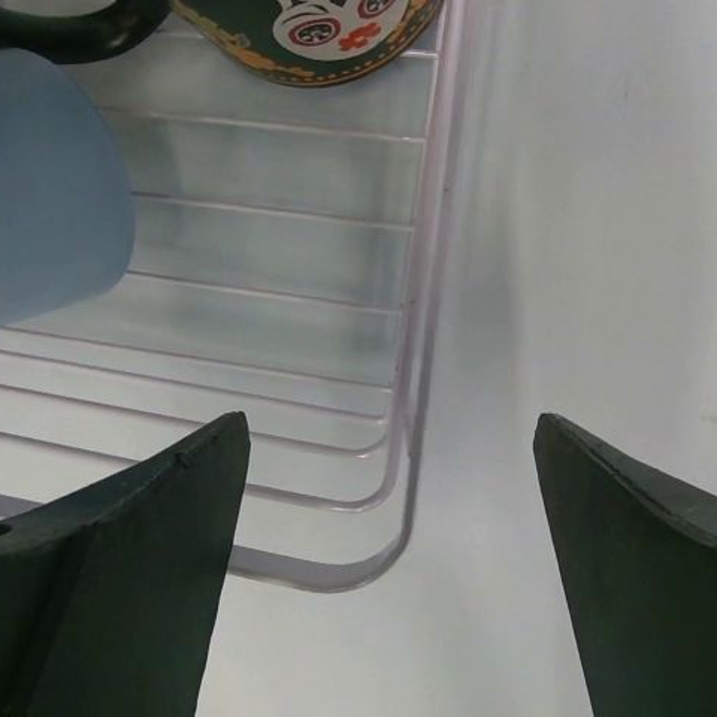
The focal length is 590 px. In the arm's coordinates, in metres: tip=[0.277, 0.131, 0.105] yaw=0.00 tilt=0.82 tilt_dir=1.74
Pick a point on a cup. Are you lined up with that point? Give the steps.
Cup: pixel (0, 196)
Spot straight below the gripper: (433, 382)
Offset right in the picture ≈ -0.095 m
Offset up in the picture ≈ 0.059 m
Picture right, in the arm's axes = (cos(yaw), sin(yaw)) = (cos(0.00), sin(0.00)) = (1.000, 0.000)
Picture up, in the arm's axes = (-sin(yaw), cos(yaw)) = (0.000, 1.000)
Move = offset right × picture right + offset up × picture up = -0.095 × (1.000, 0.000) + 0.059 × (0.000, 1.000) = (-0.095, 0.059) m
New position = tip + move = (0.277, 0.131) + (-0.095, 0.059) = (0.182, 0.190) m
Length of the move = √((-0.095)² + 0.059²) = 0.112 m
Lined up (within 0.02 m)? 0.112 ≥ 0.02, so no
